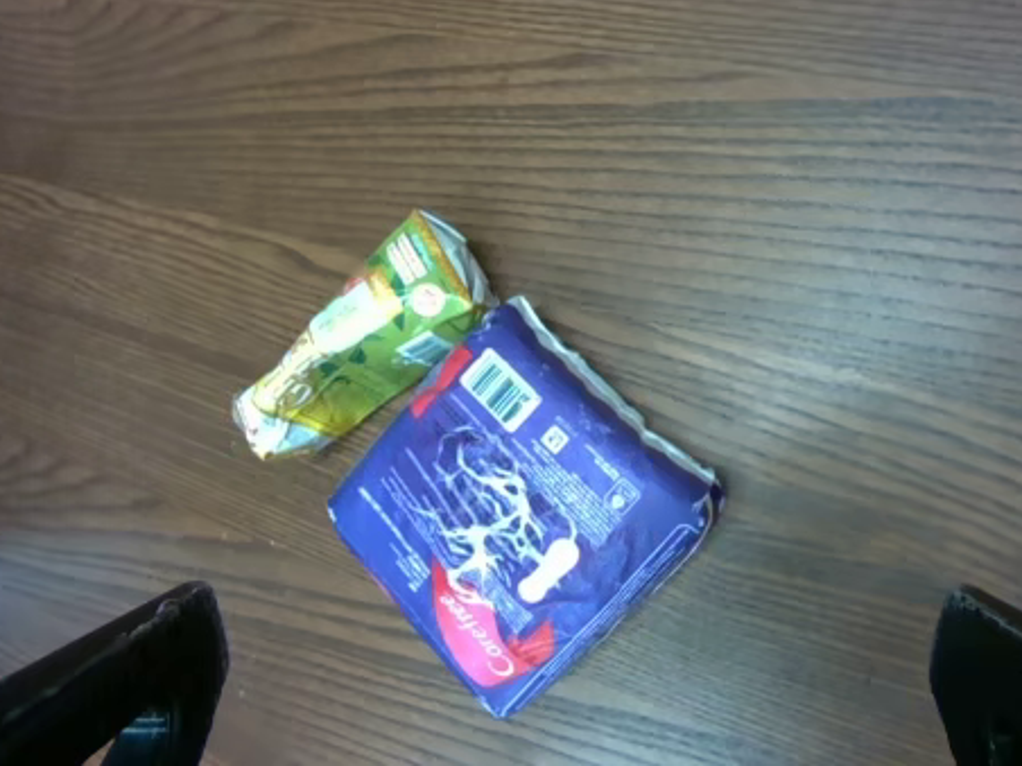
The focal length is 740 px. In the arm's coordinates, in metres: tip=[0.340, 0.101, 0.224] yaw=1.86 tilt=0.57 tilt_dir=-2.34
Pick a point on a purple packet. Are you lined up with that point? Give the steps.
Purple packet: at (523, 509)
Going straight down, the gripper lands at: (738, 467)
Error right in the picture ≈ -0.077 m
Error up in the picture ≈ -0.014 m
Picture right, in the arm's axes = (cos(yaw), sin(yaw)) = (cos(1.86), sin(1.86)) = (-0.285, 0.958)
Picture up, in the arm's axes = (-sin(yaw), cos(yaw)) = (-0.958, -0.285)
Move = error right × picture right + error up × picture up = -0.077 × (-0.285, 0.958) + (-0.014) × (-0.958, -0.285) = (0.035, -0.070) m
Target = tip + move = (0.340, 0.101) + (0.035, -0.070) = (0.375, 0.031) m
Length of the move = √(0.035² + (-0.070)²) = 0.078 m
Lined up (within 0.02 m)? 0.078 ≥ 0.02, so no
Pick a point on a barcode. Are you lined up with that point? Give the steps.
Barcode: at (507, 396)
Going straight down, the gripper lands at: (738, 467)
Error right in the picture ≈ -0.086 m
Error up in the picture ≈ 0.031 m
Picture right, in the arm's axes = (cos(yaw), sin(yaw)) = (cos(1.86), sin(1.86)) = (-0.285, 0.958)
Picture up, in the arm's axes = (-sin(yaw), cos(yaw)) = (-0.958, -0.285)
Move = error right × picture right + error up × picture up = -0.086 × (-0.285, 0.958) + 0.031 × (-0.958, -0.285) = (-0.005, -0.091) m
Target = tip + move = (0.340, 0.101) + (-0.005, -0.091) = (0.335, 0.010) m
Length of the move = √((-0.005)² + (-0.091)²) = 0.091 m
Lined up (within 0.02 m)? 0.091 ≥ 0.02, so no
